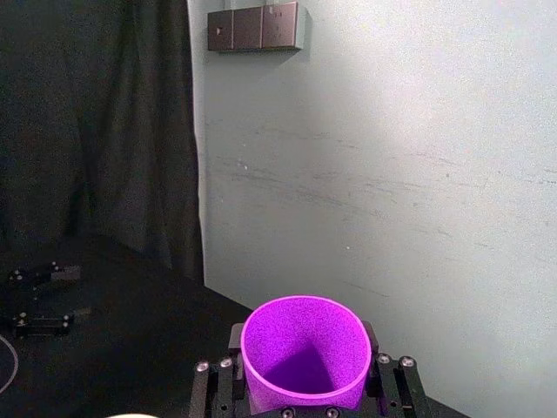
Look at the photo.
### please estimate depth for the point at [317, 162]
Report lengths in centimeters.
80.1 cm.

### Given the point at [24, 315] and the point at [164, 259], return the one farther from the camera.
The point at [164, 259].

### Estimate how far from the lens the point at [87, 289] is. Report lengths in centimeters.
63.3 cm.

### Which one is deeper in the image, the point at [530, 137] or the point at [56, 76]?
The point at [56, 76].

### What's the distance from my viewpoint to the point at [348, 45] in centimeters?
70.6 cm.

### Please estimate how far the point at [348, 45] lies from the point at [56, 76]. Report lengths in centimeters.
64.8 cm.

